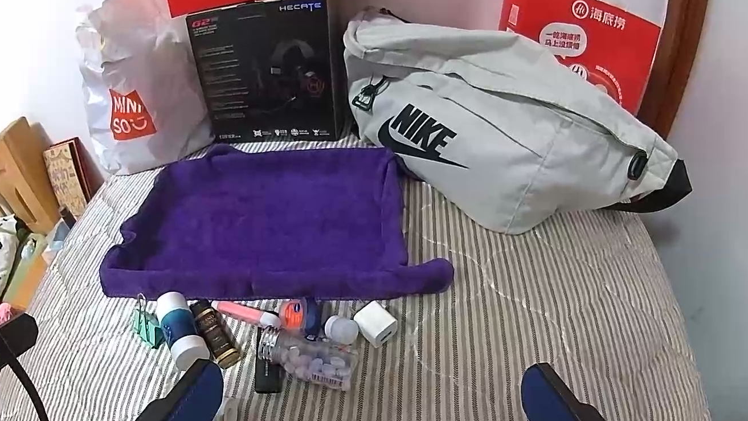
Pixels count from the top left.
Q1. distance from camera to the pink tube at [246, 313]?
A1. 0.305 metres

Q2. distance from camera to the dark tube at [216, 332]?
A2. 0.304 metres

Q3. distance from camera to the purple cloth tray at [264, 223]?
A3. 0.402 metres

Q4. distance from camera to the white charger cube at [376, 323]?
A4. 0.295 metres

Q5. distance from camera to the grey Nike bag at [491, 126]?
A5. 0.324 metres

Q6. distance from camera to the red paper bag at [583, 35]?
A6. 0.330 metres

